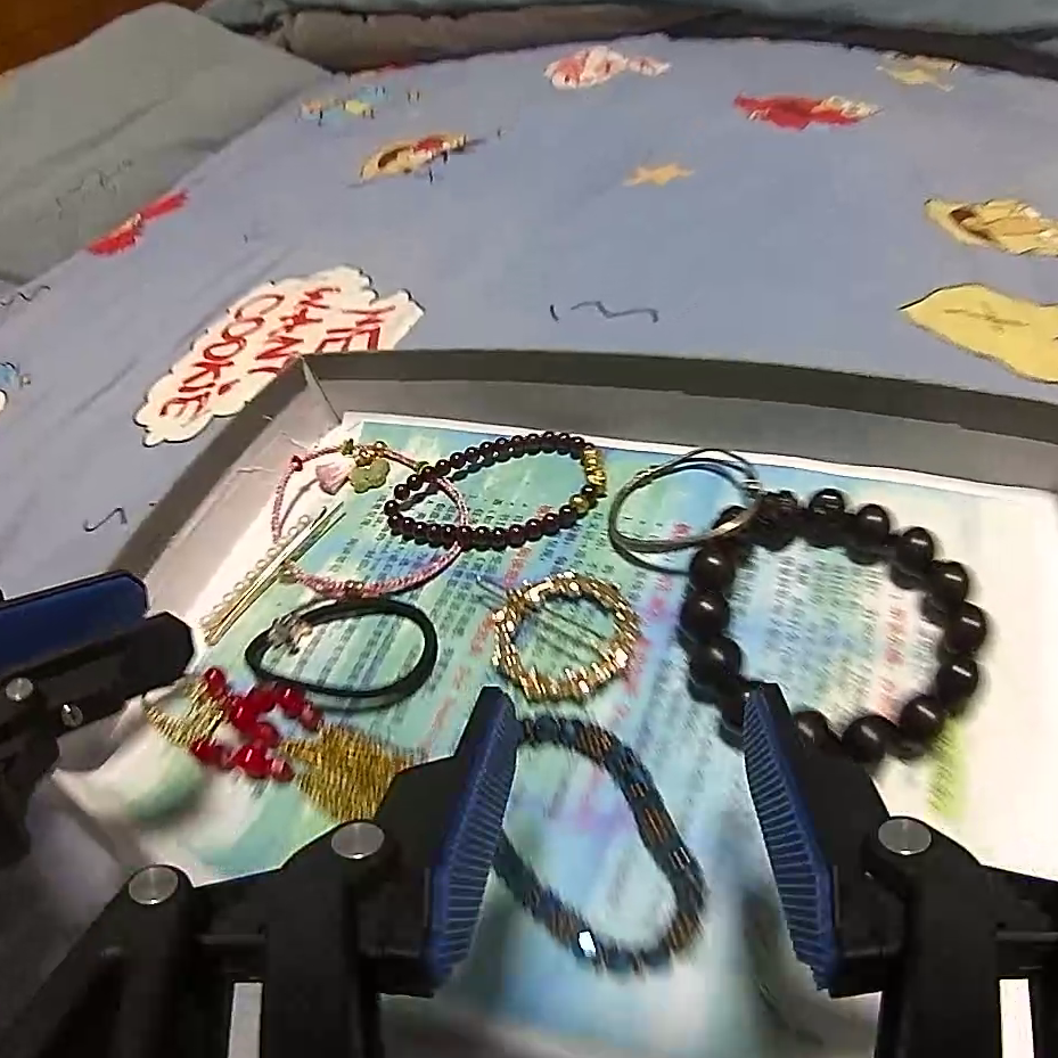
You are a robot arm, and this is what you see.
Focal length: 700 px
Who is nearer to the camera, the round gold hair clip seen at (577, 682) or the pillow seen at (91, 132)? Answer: round gold hair clip
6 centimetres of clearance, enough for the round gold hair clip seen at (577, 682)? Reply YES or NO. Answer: YES
